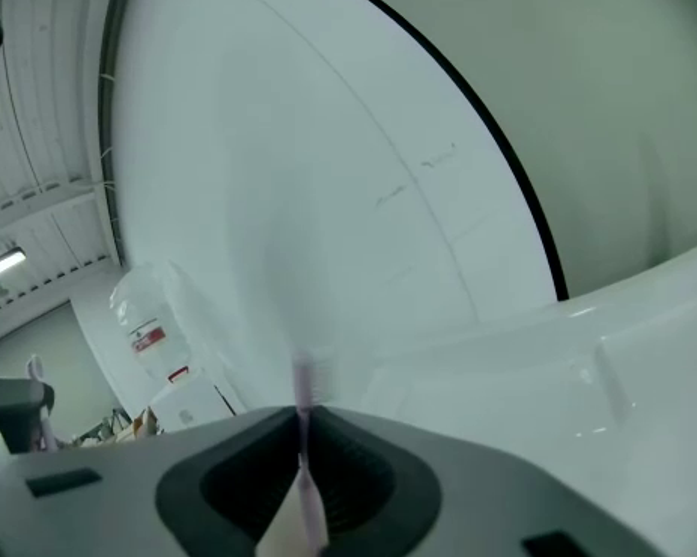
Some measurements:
(1) Which is further off, the point at 276,149 or the point at 467,160? Answer in a sentence.
Solution: Depth comparison of the point at 276,149 and the point at 467,160: the farther is the point at 276,149.
(2) Q: distance between the point at 134,395 and the point at 309,121? Answer in a sentence.
Solution: Going straight from the point at 134,395 to the point at 309,121 covers 369 centimeters.
(3) The point at 309,121 is how far from the camera? Answer in a sentence.
Solution: The range from the camera to the point at 309,121 is 29 centimeters.
